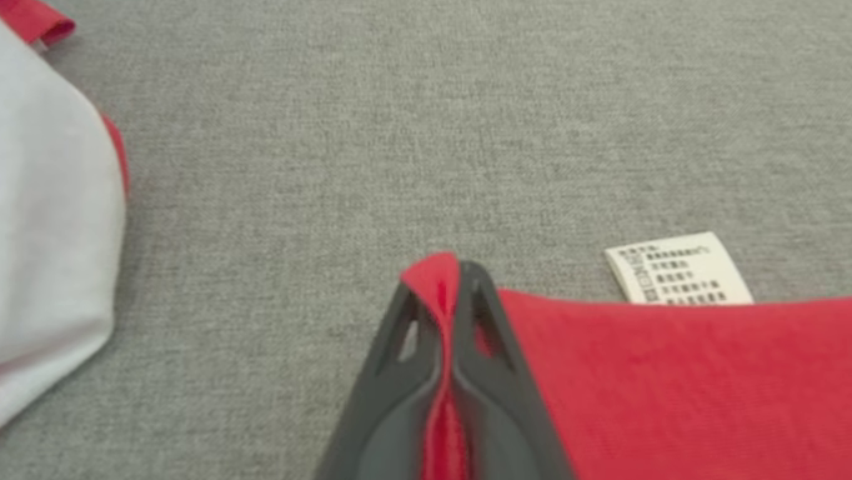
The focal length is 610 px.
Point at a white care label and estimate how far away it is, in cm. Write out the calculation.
Location: (678, 270)
Edges: (614, 272), (736, 268)
Size in pixels = sqrt((736 - 614)^2 + (272 - 268)^2) = 122 px
True size: about 2.7 cm
Depth = focal length * true size / size in pixels = 610 * 2.7 / 122 = 13.5 cm
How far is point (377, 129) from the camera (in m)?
0.16
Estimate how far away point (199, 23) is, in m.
0.19
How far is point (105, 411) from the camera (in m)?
0.11
